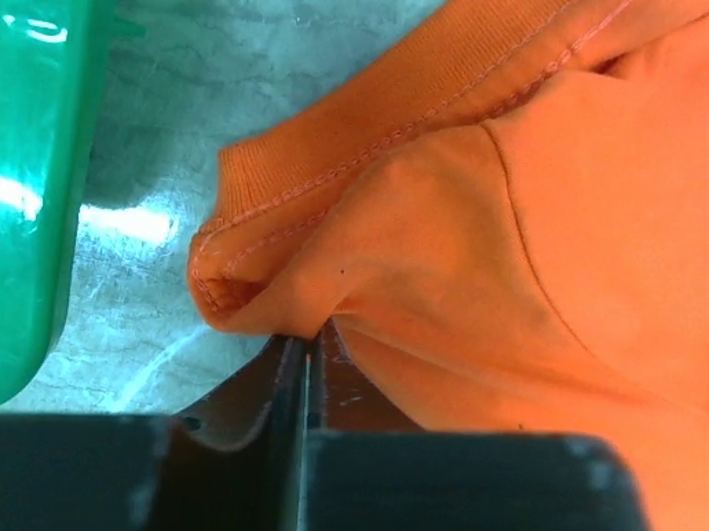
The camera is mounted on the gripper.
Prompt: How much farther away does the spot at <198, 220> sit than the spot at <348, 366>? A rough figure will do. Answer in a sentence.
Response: It's 0.03 m farther away.

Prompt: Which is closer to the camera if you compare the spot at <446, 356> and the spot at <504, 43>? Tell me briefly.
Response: The spot at <504, 43>.

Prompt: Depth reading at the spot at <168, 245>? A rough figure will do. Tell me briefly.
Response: 0.14 m from the camera.

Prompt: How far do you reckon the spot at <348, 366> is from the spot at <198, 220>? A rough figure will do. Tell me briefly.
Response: Just about 0.06 m.

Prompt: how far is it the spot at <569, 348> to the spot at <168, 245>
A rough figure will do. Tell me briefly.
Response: Estimated: 0.11 m.

